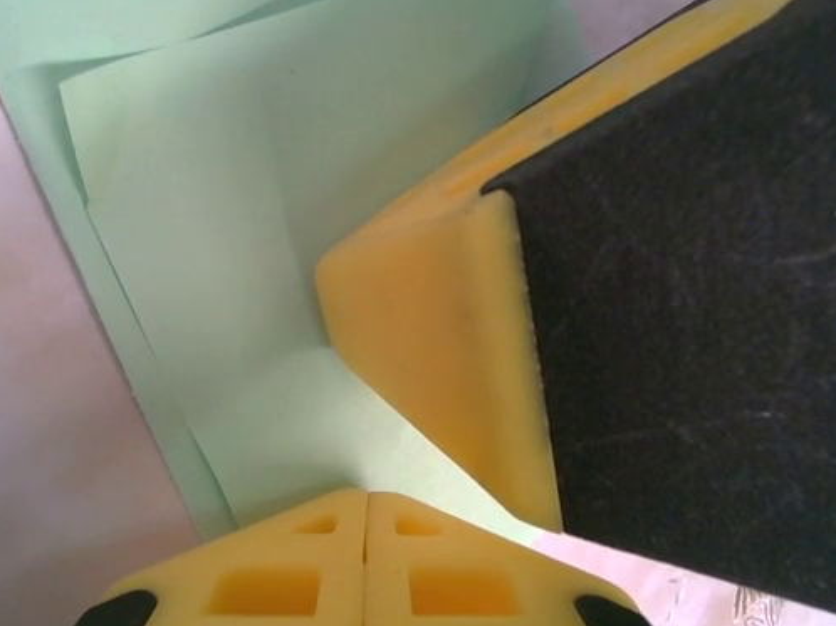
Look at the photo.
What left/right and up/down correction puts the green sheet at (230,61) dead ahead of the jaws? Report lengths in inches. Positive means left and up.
(+0.7, +2.4)

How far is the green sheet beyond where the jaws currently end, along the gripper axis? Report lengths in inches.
0.8

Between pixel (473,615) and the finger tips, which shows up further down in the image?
pixel (473,615)

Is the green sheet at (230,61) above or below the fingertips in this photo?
above

